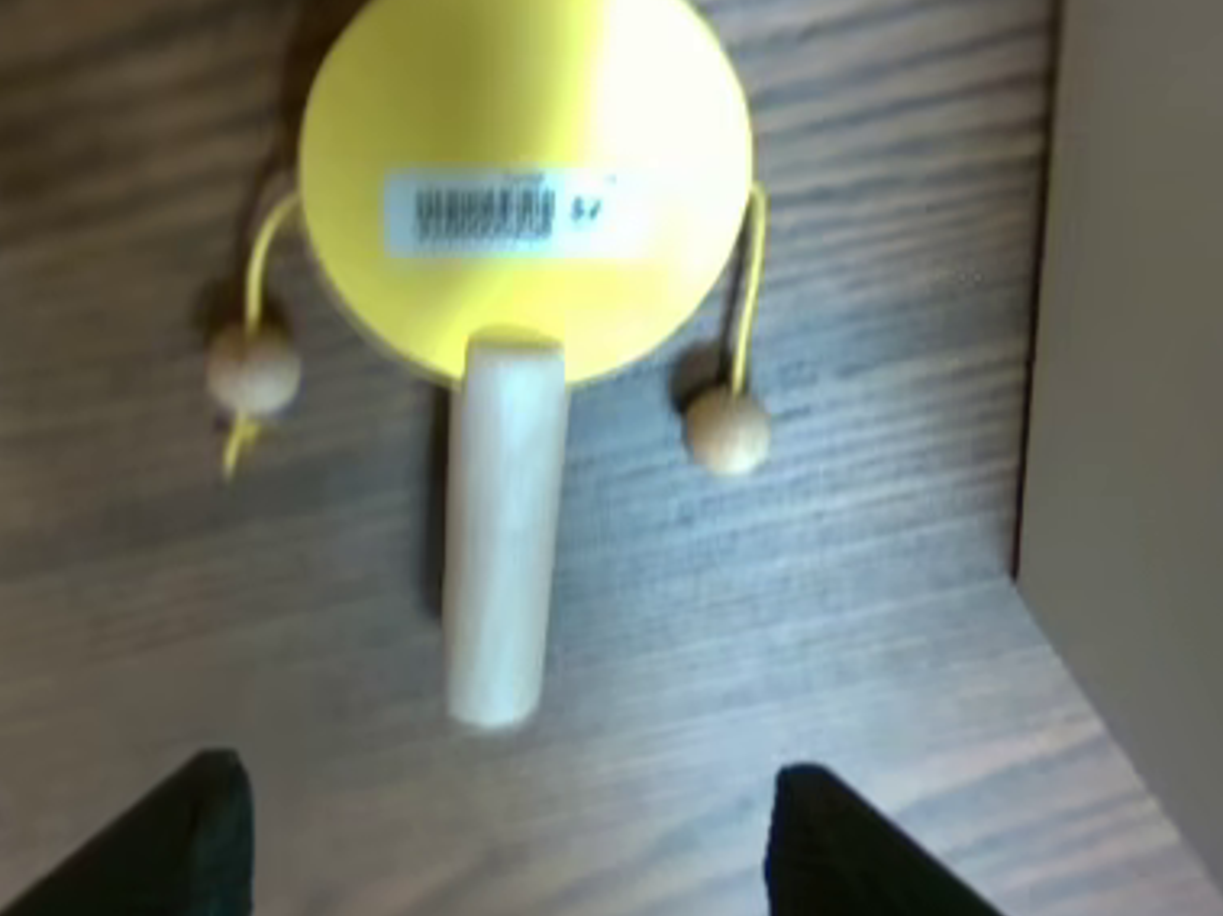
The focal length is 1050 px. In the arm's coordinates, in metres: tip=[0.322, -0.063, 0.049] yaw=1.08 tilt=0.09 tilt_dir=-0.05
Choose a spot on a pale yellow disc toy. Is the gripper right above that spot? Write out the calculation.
Pale yellow disc toy: at (524, 149)
Where the gripper would land: (498, 515)
Error right in the image ≈ 0.003 m
Error up in the image ≈ 0.046 m
Image right, in the arm's axes = (cos(yaw), sin(yaw)) = (cos(1.08), sin(1.08)) = (0.471, 0.882)
Image up, in the arm's axes = (-sin(yaw), cos(yaw)) = (-0.882, 0.471)
Move = error right × image right + error up × image up = 0.003 × (0.471, 0.882) + 0.046 × (-0.882, 0.471) = (-0.039, 0.024) m
Target = tip + move = (0.322, -0.063) + (-0.039, 0.024) = (0.283, -0.039) m
Length of the move = √((-0.039)² + 0.024²) = 0.046 m
Lined up (within 0.02 m)? 0.046 ≥ 0.02, so no
